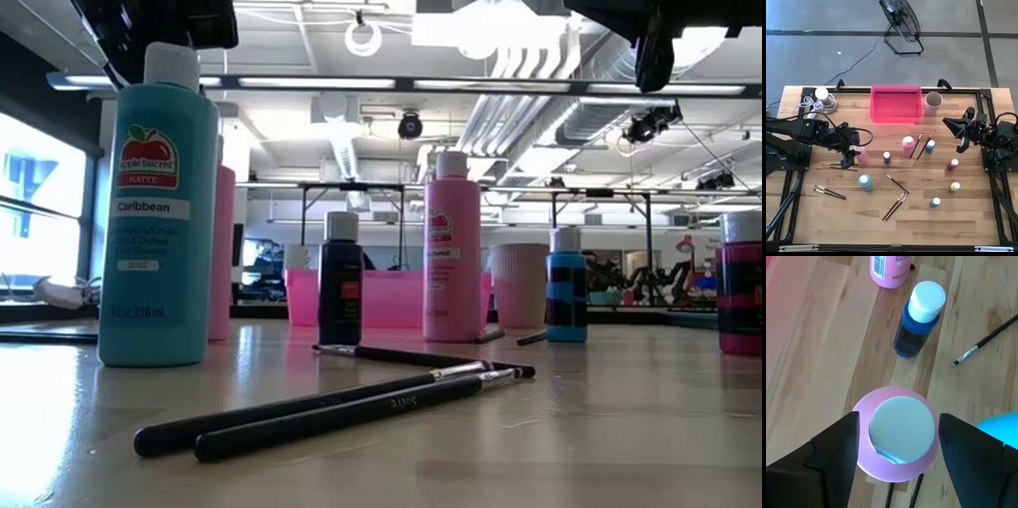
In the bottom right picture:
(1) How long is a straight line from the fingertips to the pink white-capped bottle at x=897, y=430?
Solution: I'd put it at 1.7 centimetres.
